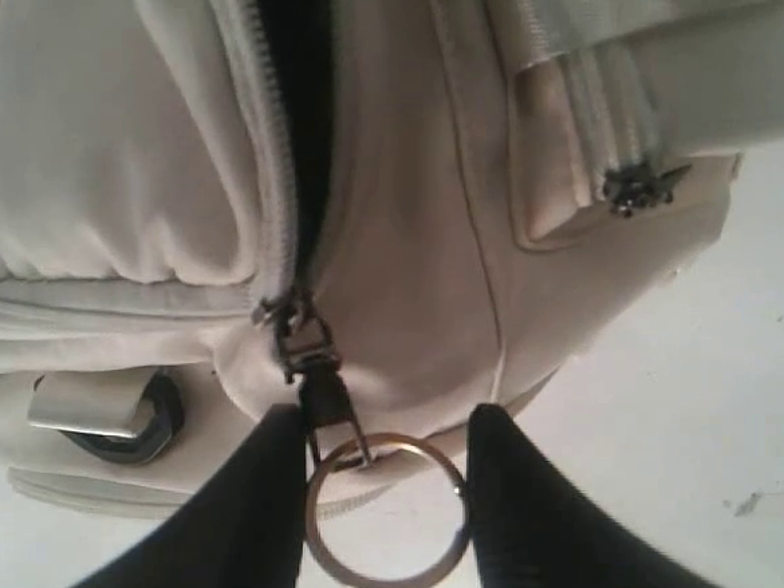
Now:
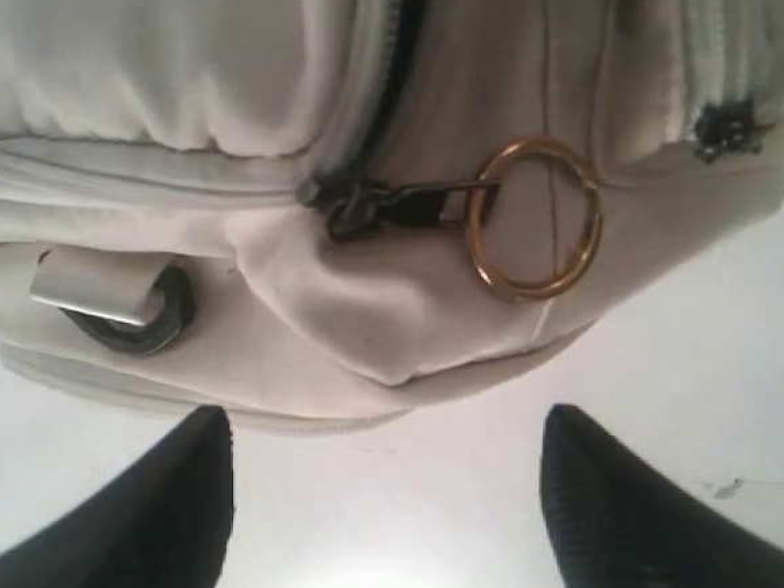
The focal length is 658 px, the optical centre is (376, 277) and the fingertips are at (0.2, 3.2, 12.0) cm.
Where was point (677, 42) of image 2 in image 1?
[569, 120]
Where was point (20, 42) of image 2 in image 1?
out of view
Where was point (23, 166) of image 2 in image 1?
[9, 310]
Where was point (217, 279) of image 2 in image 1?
[202, 381]
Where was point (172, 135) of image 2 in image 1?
[137, 271]
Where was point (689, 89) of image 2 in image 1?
[588, 160]
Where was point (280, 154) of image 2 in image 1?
[229, 283]
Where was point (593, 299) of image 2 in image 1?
[543, 355]
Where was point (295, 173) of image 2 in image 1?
[244, 300]
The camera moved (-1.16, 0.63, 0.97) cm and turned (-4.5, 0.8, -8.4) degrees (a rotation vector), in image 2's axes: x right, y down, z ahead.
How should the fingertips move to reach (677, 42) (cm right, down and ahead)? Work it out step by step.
Match in image 1: (569, 120)
Lens distortion: small
Without the rotation = (569, 120) rotated by (4.5, -0.8, 8.4) degrees = (588, 95)
Parallax in x = 588 - 677 = -89 px
Pixels from centre = 588 - 376 = 212 px
Depth = (focal length · move right - pixels from centre · move ahead) / parallax = (658 · (-1.16) - 212 · 0.97) / (-89) = (-763.28 - 205.64) / (-89) = -968.92 / (-89) = 10.9 cm
Right of the camera = (x - centre x) · depth / focal length = (677 - 376) · 10.9 / 658 = 5.0 cm
Down from the camera = (y - centre y) · depth / focal length = (42 - 277) · 10.9 / 658 = -3.9 cm
From the fingertips = (right, down, depth) - fingertips = (5.0, -3.9, 10.9) - (0.2, 3.2, 12.0) = (4.8, -7.1, -1.1) cm
If I closed now, would that point be between the fingertips? no
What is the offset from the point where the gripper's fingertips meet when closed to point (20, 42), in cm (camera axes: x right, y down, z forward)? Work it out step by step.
Match in image 1: out of view, so can't triangulate
Depth ≈ 13.3 cm
Right of the camera = (x - centre x) · depth / focal length = (20 - 376) · 13.3 / 658 = -7.2 cm
Down from the camera = (y - centre y) · depth / focal length = (42 - 277) · 13.3 / 658 = -4.8 cm
From the fingertips = (right, down, depth) - fingertips = (-7.2, -4.8, 13.3) - (0.2, 3.2, 12.0) = (-7.4, -8.0, 1.3) cm
If I closed now, would that point be between the fingertips? no
